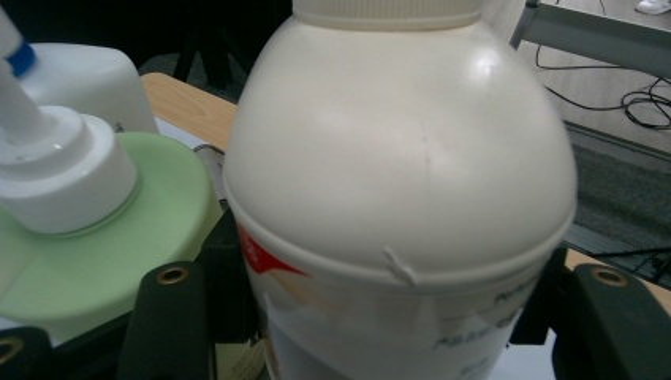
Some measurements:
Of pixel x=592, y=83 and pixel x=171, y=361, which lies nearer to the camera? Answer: pixel x=171, y=361
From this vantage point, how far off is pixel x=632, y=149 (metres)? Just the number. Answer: 1.33
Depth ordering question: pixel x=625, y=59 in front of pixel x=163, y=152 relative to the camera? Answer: Nope
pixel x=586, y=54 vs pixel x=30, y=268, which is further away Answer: pixel x=586, y=54
